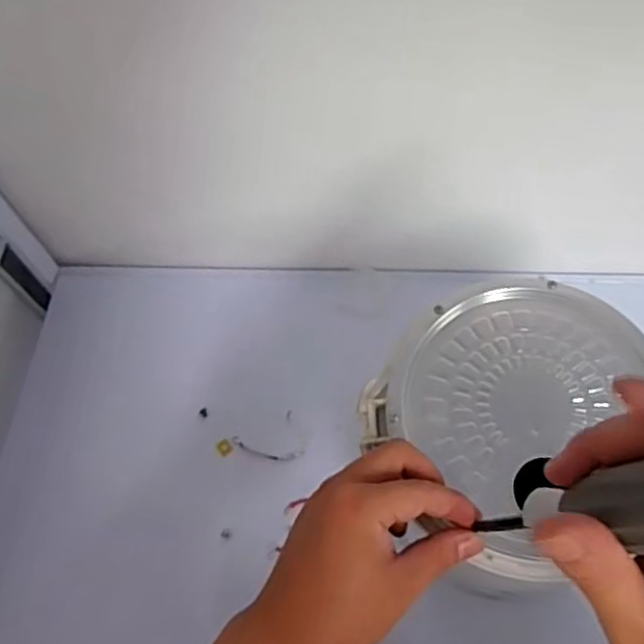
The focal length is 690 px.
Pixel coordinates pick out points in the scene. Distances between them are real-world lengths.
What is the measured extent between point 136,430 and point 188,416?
0.172 ft

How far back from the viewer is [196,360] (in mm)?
713

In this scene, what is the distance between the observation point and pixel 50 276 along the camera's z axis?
30.52 inches

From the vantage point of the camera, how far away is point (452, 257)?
0.730 metres

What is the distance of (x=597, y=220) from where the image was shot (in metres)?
0.709

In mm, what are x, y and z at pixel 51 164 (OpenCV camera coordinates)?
(-245, -151, 652)

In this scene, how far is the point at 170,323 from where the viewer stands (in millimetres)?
732

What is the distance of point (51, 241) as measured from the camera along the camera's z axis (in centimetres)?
73.0

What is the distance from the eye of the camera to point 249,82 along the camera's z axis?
25.80 inches

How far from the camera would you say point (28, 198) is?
67.8cm

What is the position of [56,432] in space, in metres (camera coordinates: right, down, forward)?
(-0.252, 0.100, 0.712)

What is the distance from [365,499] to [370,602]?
5.6cm

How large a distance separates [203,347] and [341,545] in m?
0.377

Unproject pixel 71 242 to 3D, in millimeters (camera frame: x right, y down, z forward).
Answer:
(-251, -87, 726)

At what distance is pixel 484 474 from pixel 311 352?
29.1 cm

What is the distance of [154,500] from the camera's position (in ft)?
2.207

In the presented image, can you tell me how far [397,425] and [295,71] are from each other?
1.199 ft

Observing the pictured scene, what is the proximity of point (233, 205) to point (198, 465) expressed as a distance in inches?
10.01
